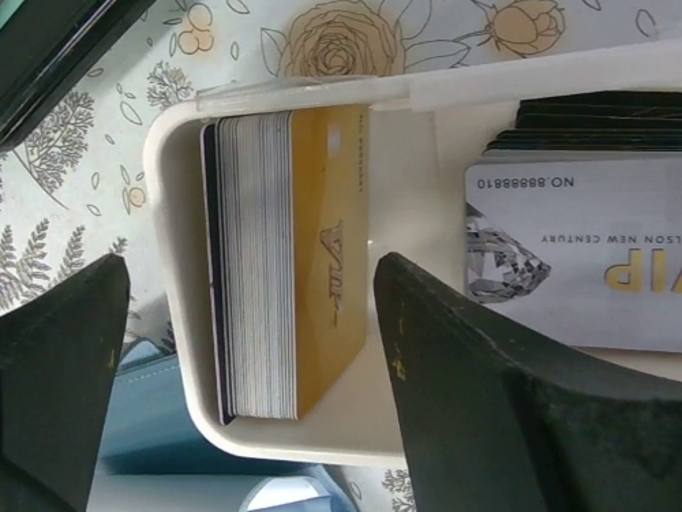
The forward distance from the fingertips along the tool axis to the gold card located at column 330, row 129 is 36 millimetres.
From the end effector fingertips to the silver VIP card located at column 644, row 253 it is 106 millimetres.
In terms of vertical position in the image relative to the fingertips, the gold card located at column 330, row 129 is further up.
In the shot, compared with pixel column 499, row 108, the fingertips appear lower.
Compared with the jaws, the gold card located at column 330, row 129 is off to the right.
